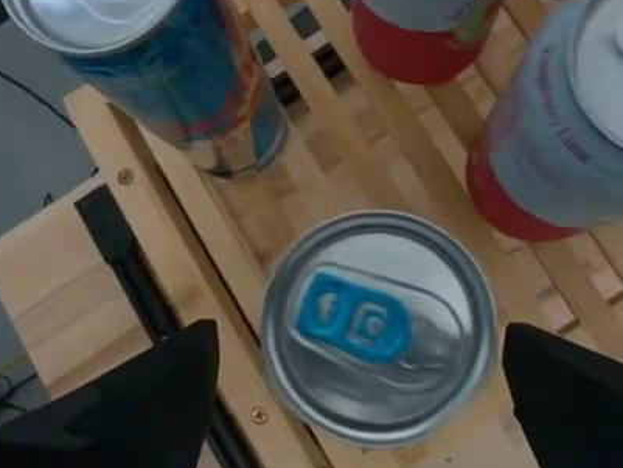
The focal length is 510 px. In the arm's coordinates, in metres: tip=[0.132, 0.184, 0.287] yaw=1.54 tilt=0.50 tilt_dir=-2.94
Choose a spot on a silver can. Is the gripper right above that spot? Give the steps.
Silver can: at (378, 322)
Going straight down, the gripper lands at: (374, 350)
Gap right in the image ≈ 0.001 m
Gap up in the image ≈ 0.006 m
Image right, in the arm's axes = (cos(yaw), sin(yaw)) = (cos(1.54), sin(1.54)) = (0.031, 1.000)
Image up, in the arm's axes = (-sin(yaw), cos(yaw)) = (-1.000, 0.031)
Move = gap right × image right + gap up × image up = 0.001 × (0.031, 1.000) + 0.006 × (-1.000, 0.031) = (-0.006, 0.001) m
Goal = tip + move = (0.132, 0.184) + (-0.006, 0.001) = (0.126, 0.185) m
Distance to move = √((-0.006)² + 0.001²) = 0.006 m
Lined up (within 0.02 m)? 0.006 < 0.02, so yes
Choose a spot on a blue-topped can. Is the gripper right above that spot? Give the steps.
Blue-topped can: at (146, 33)
Going straight down, the gripper lands at: (374, 350)
Gap right in the image ≈ -0.054 m
Gap up in the image ≈ 0.077 m
Image right, in the arm's axes = (cos(yaw), sin(yaw)) = (cos(1.54), sin(1.54)) = (0.031, 1.000)
Image up, in the arm's axes = (-sin(yaw), cos(yaw)) = (-1.000, 0.031)
Move = gap right × image right + gap up × image up = -0.054 × (0.031, 1.000) + 0.077 × (-1.000, 0.031) = (-0.079, -0.052) m
Goal = tip + move = (0.132, 0.184) + (-0.079, -0.052) = (0.053, 0.132) m
Distance to move = √((-0.079)² + (-0.052)²) = 0.095 m
Lined up (within 0.02 m)? 0.095 ≥ 0.02, so no
